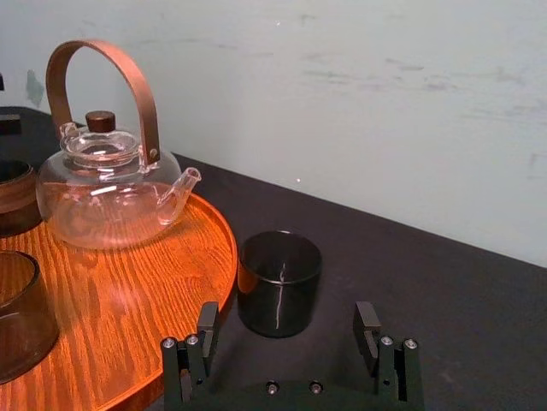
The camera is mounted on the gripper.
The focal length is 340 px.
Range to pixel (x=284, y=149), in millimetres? Roughly 482 mm.
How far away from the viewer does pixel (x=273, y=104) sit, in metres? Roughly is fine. Close to 0.46 m.
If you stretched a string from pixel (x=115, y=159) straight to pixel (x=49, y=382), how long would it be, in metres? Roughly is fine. My estimate is 0.19 m.
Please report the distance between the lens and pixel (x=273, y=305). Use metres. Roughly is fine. Maybe 0.25 m.
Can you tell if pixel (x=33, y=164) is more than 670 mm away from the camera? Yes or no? No
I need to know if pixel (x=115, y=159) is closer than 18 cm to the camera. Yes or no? No
